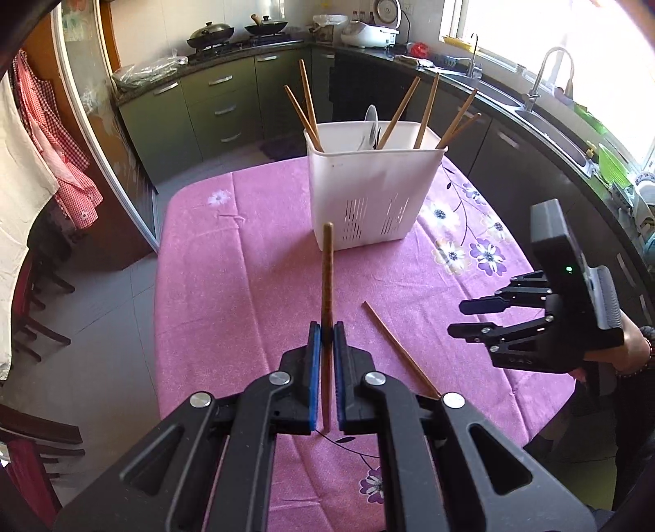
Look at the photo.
the white spoon @ (371, 123) observed depth = 239 mm
less depth (the spot at (278, 344) vs the spot at (357, 408)) = the spot at (357, 408)
the white spoon @ (371, 123) distance from the spot at (341, 262) = 179 mm
viewer distance to the spot at (400, 250) = 344 mm
the spot at (341, 262) z-depth = 331 mm
